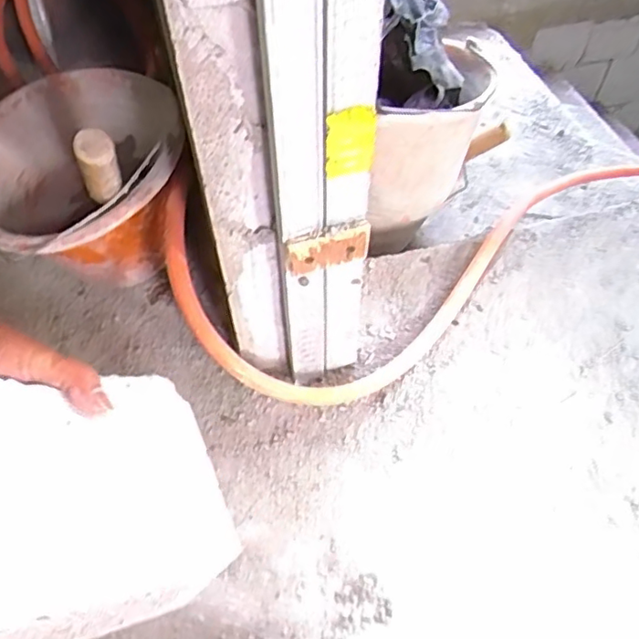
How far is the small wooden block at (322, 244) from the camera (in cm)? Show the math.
Edges: (284, 259), (369, 237)
Actual size ≈ 7.2 cm
Apparent size = √((369 − 284)² + (259 − 237)²) = 88 px
Focal length ≈ 610 px
Depth = focal length × actual size ÷ apparent size = 610 × 7.2 ÷ 88 = 49.9 cm
